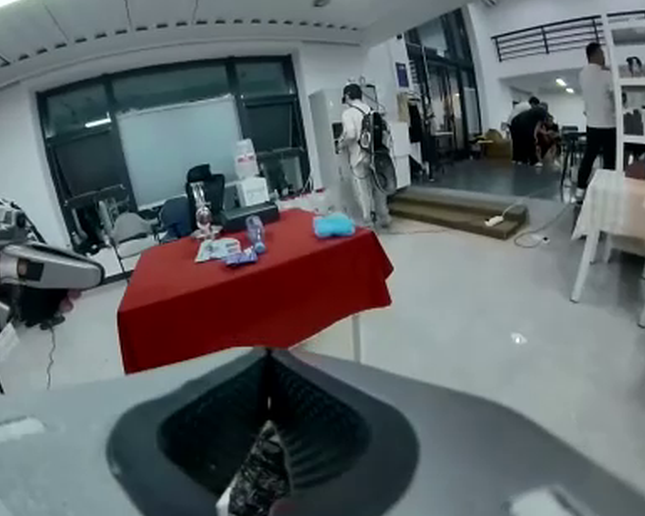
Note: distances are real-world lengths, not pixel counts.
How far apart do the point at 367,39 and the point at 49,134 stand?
493.0 cm

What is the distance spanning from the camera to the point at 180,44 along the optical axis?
2082 millimetres

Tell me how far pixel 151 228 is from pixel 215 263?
2454 millimetres

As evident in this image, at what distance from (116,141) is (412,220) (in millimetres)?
4042

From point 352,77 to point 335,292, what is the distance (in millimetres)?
4048

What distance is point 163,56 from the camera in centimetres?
214.0

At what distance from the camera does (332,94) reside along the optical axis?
2962 millimetres

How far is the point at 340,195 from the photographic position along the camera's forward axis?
11.403 feet

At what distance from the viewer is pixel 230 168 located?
3.264 m

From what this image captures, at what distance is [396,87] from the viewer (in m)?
4.064

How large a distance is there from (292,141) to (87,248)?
3353 millimetres

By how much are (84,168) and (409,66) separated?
19.160ft

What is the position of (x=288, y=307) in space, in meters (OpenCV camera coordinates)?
(-0.096, 0.148, 0.748)

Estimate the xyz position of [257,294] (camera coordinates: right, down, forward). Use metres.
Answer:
(-0.178, 0.102, 0.685)

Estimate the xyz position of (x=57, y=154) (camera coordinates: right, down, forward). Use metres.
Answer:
(-3.260, -1.243, 1.927)

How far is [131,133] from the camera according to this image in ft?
7.843

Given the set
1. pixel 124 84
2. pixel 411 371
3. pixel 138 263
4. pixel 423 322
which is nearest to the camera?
pixel 138 263

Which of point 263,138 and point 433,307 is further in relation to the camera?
point 263,138

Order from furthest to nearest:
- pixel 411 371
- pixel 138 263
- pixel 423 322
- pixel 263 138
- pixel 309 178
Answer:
1. pixel 309 178
2. pixel 263 138
3. pixel 423 322
4. pixel 411 371
5. pixel 138 263

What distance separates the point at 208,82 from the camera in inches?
107.23

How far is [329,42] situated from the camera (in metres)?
3.160

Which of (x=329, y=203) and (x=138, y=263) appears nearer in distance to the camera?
(x=138, y=263)

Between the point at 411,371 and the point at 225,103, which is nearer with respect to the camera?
the point at 411,371
